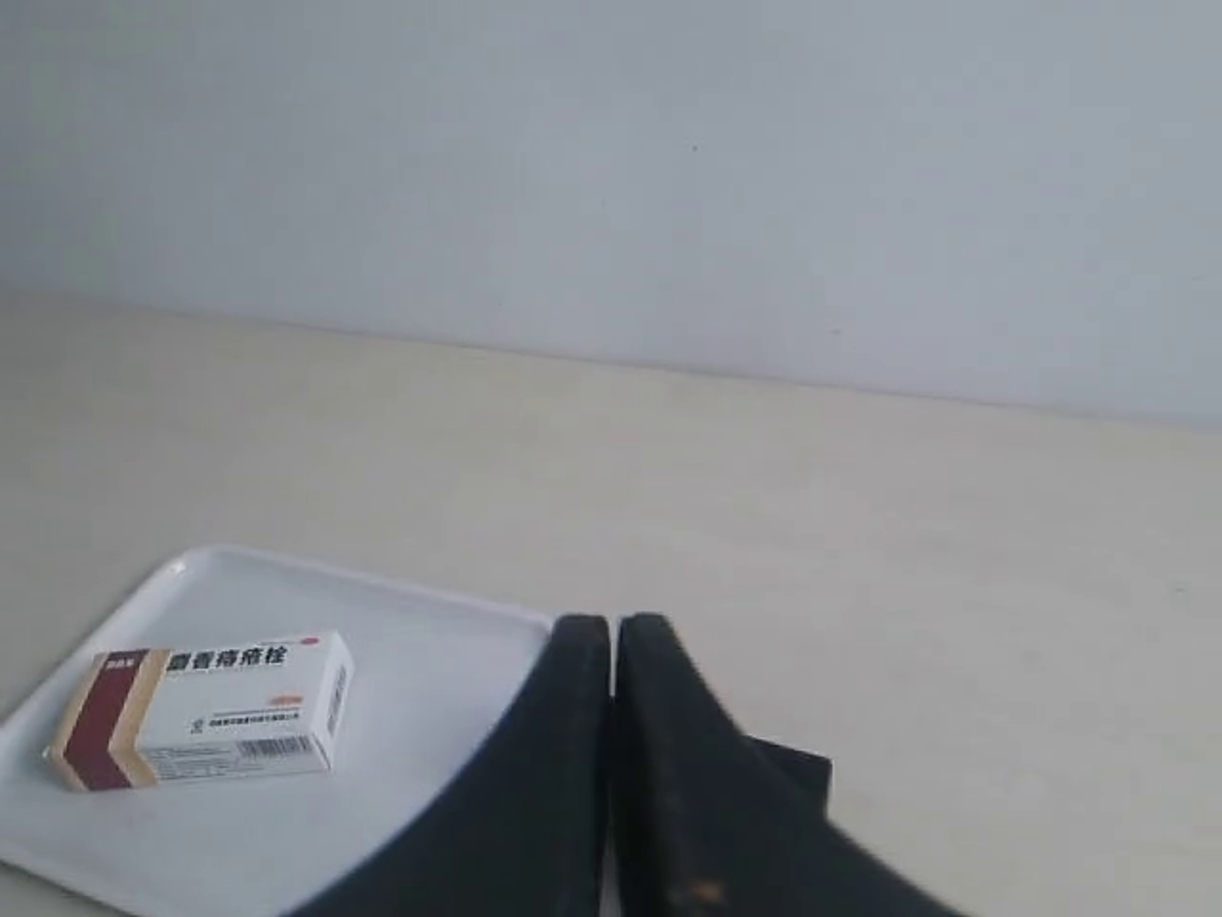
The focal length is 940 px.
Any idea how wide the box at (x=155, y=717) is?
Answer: Approx. 6.2 centimetres
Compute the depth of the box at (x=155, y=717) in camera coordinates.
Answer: Approx. 44.0 centimetres
